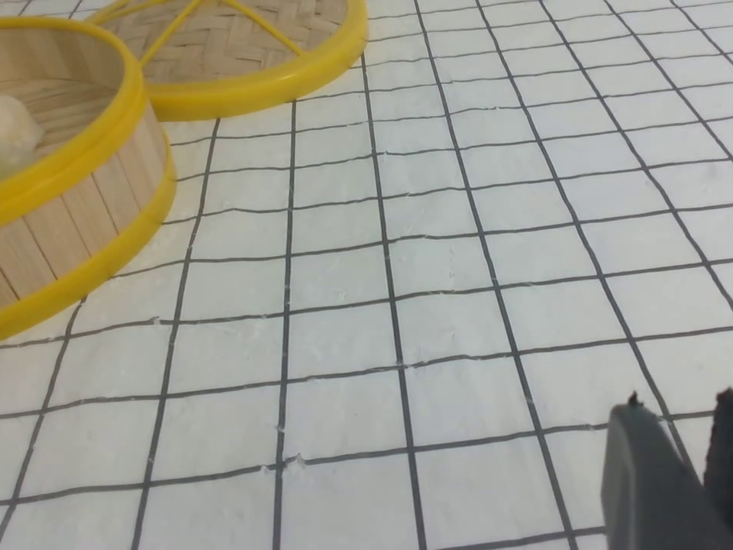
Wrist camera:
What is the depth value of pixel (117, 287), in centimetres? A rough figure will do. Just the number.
34

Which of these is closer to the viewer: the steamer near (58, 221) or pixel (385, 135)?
steamer near (58, 221)

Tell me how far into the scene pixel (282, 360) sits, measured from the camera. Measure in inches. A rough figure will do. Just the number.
11

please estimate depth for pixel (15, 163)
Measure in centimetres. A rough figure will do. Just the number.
34

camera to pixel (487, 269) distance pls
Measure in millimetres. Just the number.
318

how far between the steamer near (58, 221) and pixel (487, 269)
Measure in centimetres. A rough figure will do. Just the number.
19

